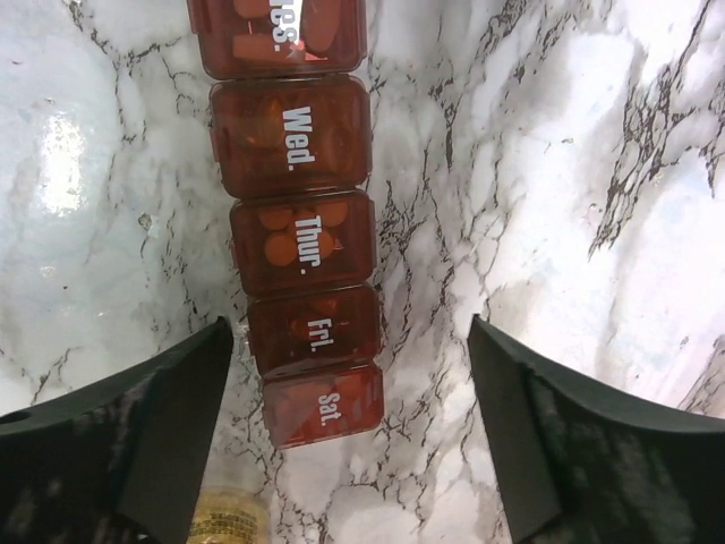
### Tell me how far into the scene the spot at (542,256) sits, measured from the camera. Measure in centimeters. No need to be exact. Return JSON.
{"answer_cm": 17}

### Who is nearer to the camera, the spot at (514,508) or the spot at (425,79)? Return JSON.
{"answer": "spot at (514,508)"}

### Let me know the depth of the spot at (380,170). Measure in centimeters. No need to be exact. Return JSON.
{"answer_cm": 14}

### Is it the case that the spot at (344,282) lies farther from the camera than the spot at (502,159)? Return JSON.
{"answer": false}

